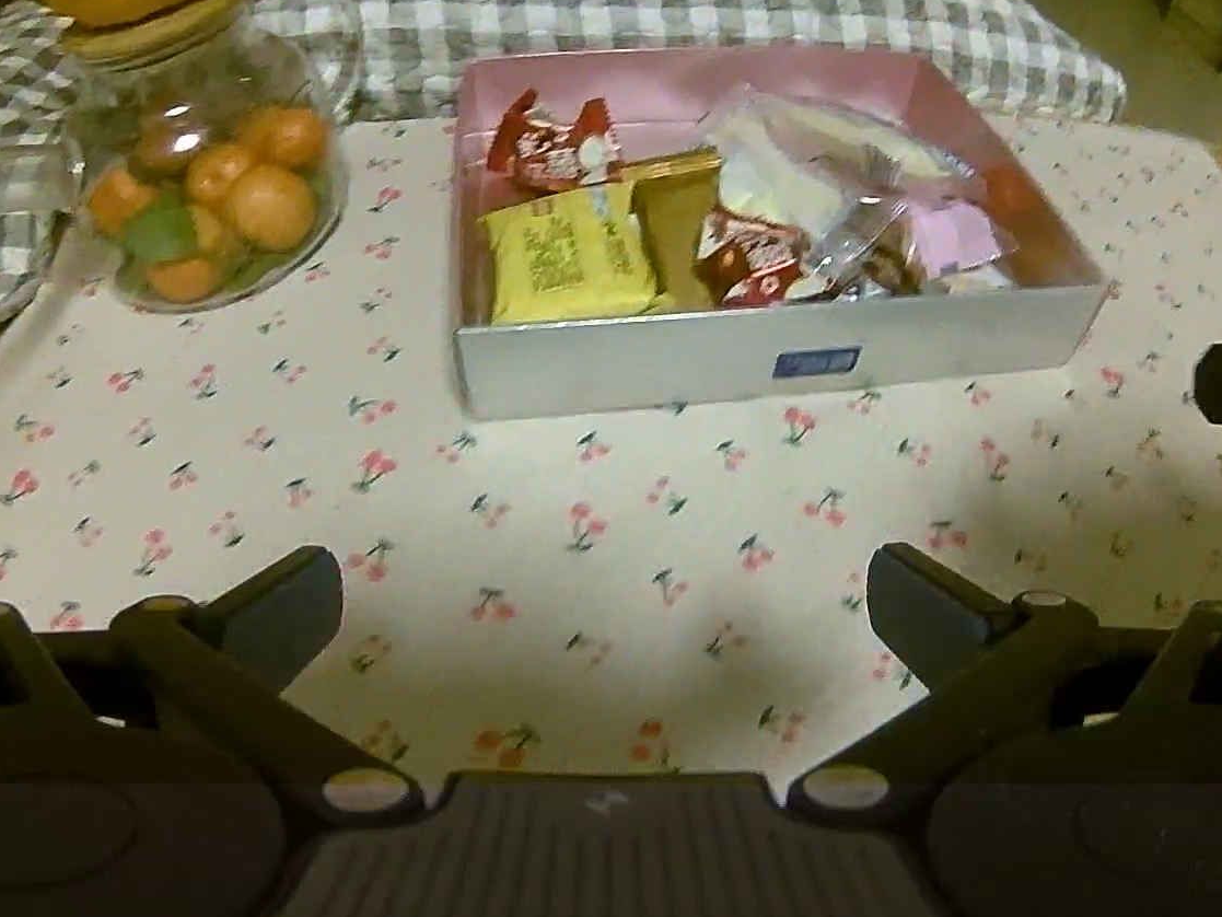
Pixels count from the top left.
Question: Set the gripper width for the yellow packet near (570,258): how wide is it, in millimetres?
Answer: 53mm

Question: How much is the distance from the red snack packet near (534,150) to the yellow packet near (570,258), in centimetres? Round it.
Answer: 10cm

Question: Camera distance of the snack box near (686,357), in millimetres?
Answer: 274mm

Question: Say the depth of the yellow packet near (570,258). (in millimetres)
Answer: 279mm

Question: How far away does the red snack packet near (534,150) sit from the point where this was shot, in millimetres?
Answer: 356mm

